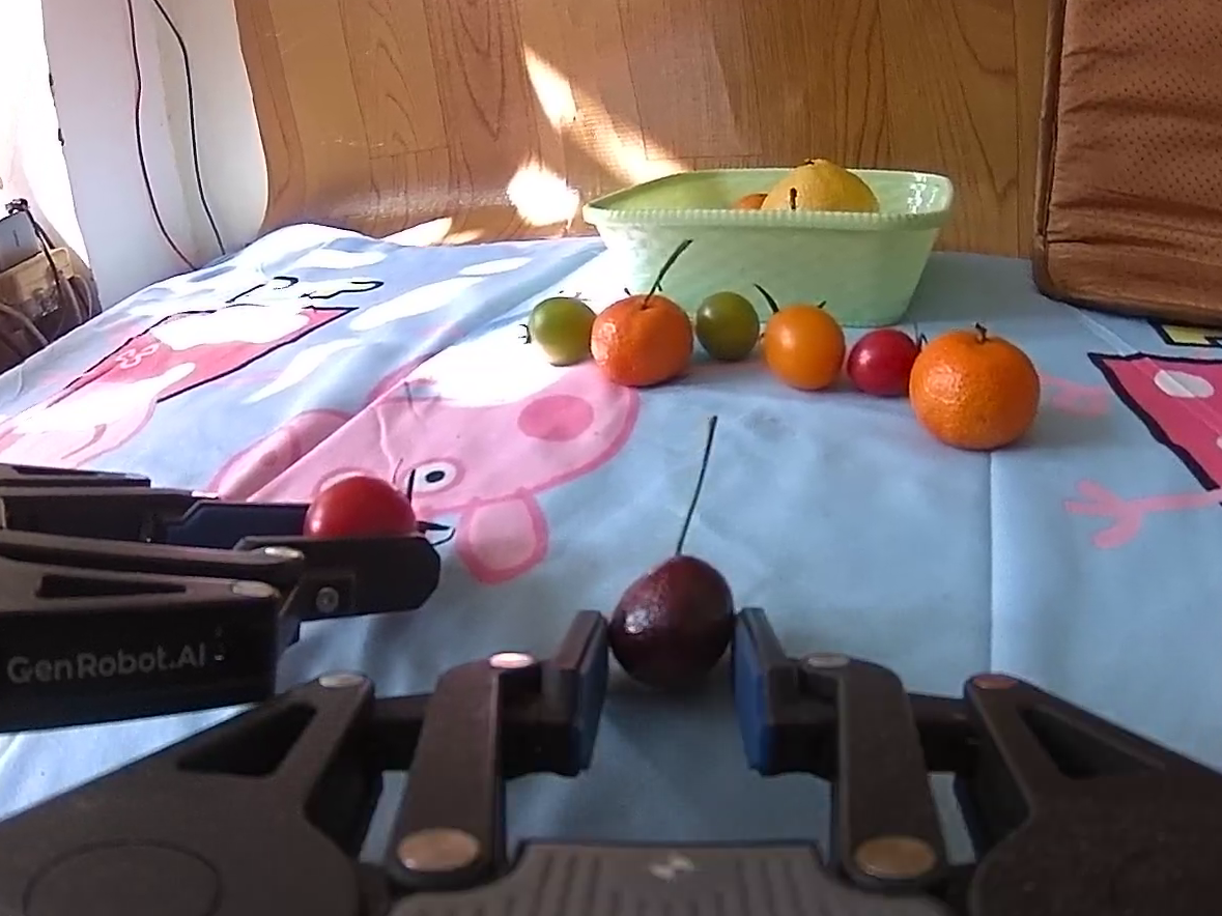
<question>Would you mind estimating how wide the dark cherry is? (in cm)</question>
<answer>The real width of the dark cherry is roughly 2.2 cm.</answer>
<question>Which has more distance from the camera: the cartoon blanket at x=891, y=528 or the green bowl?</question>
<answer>Between the green bowl and the cartoon blanket, the more distant from the lens is the green bowl.</answer>
